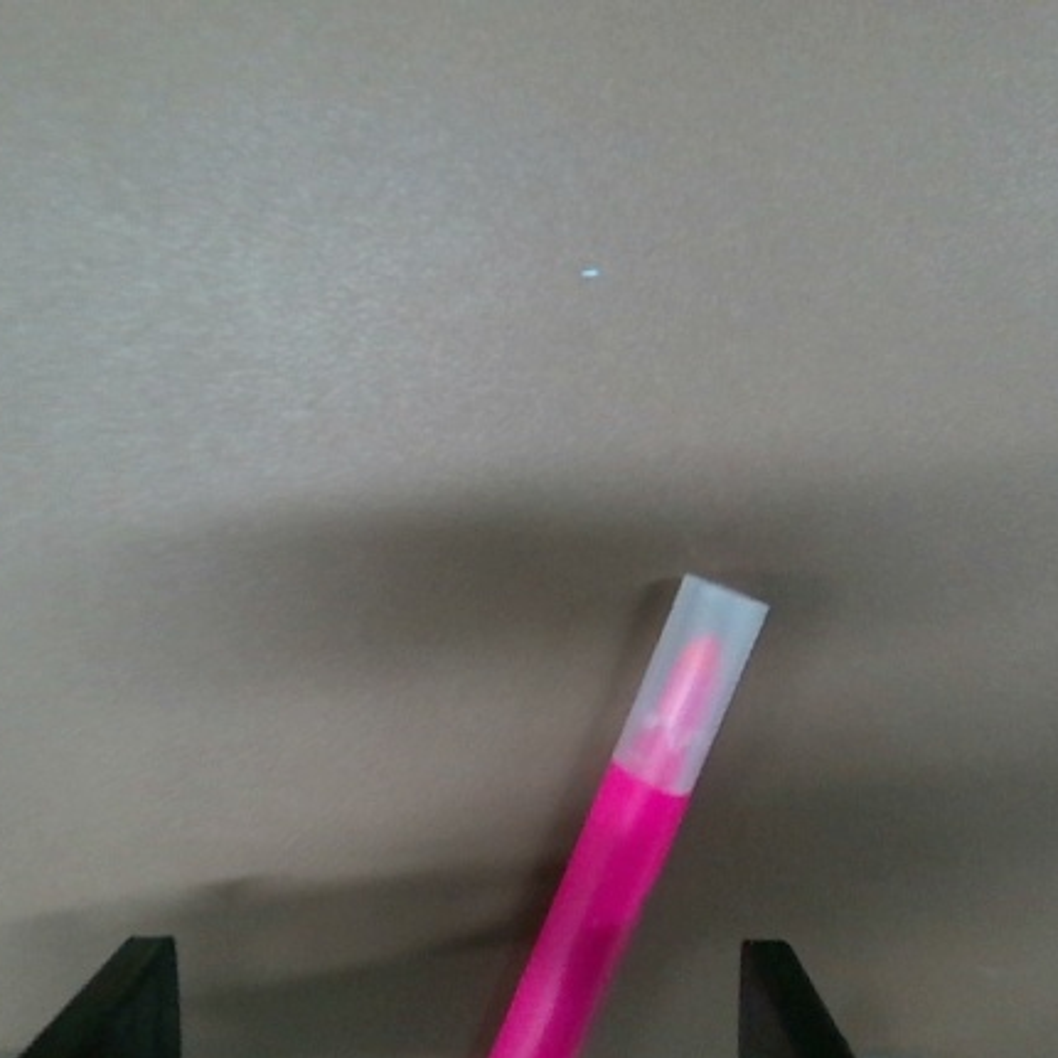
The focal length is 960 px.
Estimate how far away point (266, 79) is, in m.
0.148
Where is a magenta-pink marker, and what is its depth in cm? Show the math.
Position in the image: (601, 948)
Endpoints: (562, 875), (642, 907)
Size in the image = √((642 - 562)² + (907 - 875)²) = 86 px
Real size ≈ 1.5 cm
Depth = focal length · real size / size in the image = 960 · 1.5 / 86 = 16.7 cm
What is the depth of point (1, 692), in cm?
16.1
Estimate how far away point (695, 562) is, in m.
0.166
